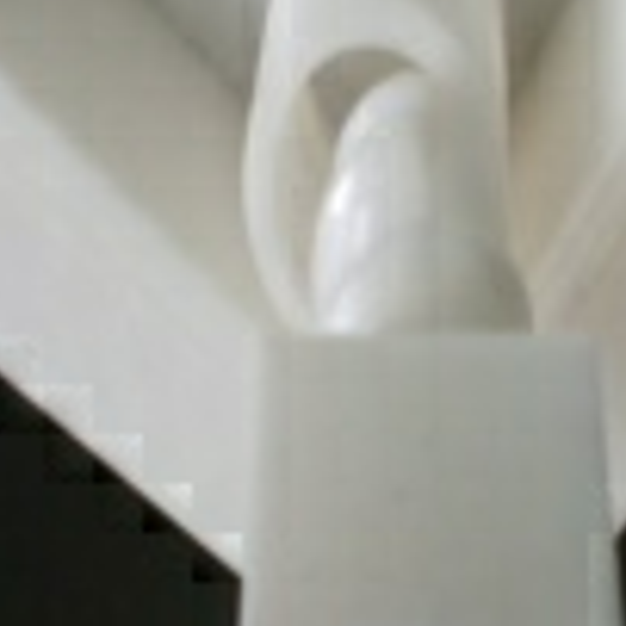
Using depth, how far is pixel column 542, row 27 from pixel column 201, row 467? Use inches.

2.4

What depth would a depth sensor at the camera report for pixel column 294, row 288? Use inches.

5.0

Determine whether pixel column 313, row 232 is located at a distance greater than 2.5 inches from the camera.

yes

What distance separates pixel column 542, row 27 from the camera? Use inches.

5.4

